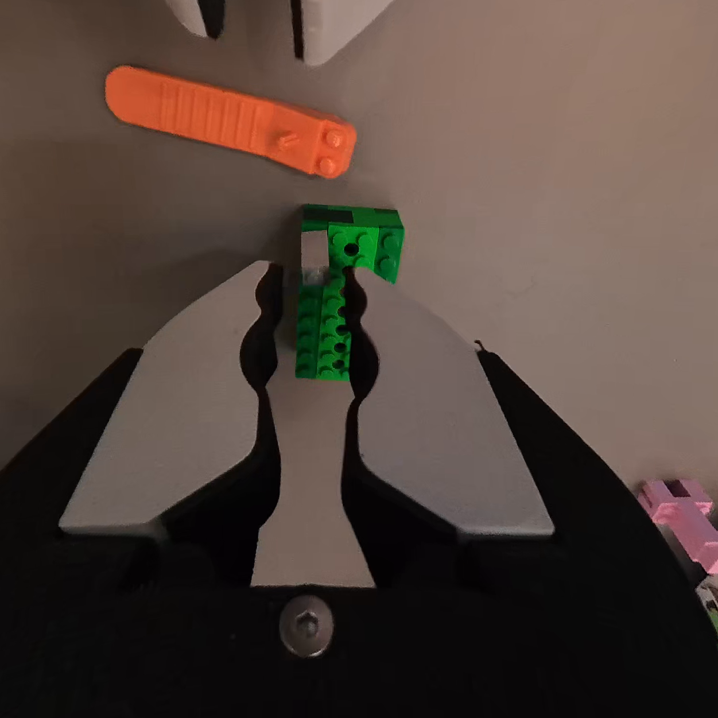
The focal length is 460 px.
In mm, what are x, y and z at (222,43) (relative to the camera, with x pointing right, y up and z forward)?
(-39, 89, 117)

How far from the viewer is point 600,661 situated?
54 millimetres

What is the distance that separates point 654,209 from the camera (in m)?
0.16

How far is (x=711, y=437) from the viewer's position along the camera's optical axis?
23.8 cm

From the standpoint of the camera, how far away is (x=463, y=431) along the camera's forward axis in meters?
0.08

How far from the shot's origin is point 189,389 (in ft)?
0.27

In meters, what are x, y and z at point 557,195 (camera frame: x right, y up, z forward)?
(0.064, 0.055, 0.155)

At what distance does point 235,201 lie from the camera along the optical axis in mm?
148

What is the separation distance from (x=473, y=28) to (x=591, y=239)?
8.2cm

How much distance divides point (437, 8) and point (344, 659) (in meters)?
0.14

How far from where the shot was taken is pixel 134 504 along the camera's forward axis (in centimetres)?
6.5

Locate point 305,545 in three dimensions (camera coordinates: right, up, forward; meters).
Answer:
(-0.035, -0.107, 0.284)

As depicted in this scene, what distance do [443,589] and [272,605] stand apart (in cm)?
2.1

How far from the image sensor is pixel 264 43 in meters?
0.12

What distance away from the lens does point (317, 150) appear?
0.13 meters
